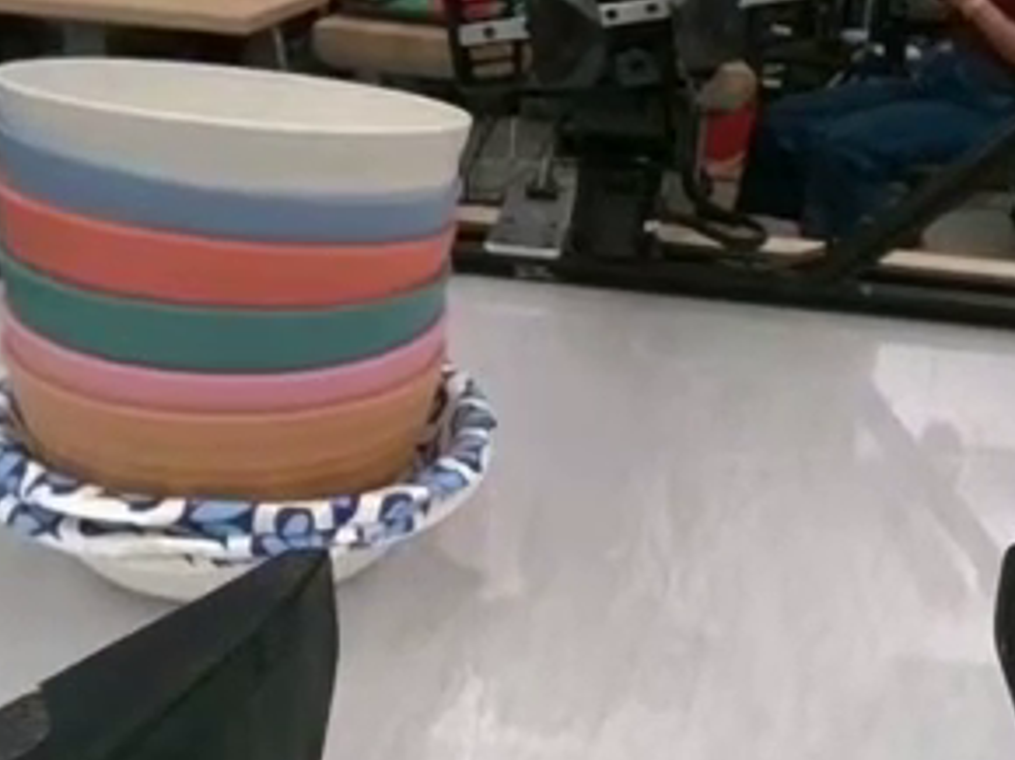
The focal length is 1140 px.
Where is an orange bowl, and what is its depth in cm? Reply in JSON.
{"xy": [330, 450], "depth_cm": 39.1}
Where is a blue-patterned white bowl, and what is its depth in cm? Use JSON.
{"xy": [169, 548], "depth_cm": 36.3}
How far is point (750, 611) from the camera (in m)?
0.432
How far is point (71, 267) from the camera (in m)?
0.341
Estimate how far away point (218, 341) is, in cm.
35.4
